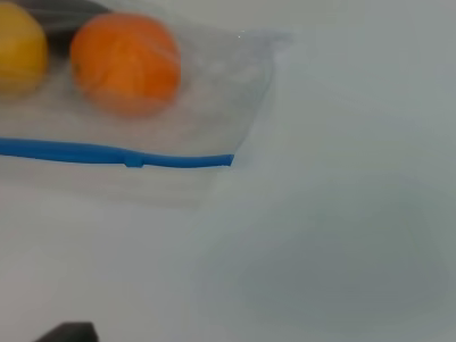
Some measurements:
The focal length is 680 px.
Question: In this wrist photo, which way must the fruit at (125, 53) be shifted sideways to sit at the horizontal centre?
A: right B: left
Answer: A

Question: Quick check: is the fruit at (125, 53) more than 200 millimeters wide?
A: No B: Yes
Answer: A

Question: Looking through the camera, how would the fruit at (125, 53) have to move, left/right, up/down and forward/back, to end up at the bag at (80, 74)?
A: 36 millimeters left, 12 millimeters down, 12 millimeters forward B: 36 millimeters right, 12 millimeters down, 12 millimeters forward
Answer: A

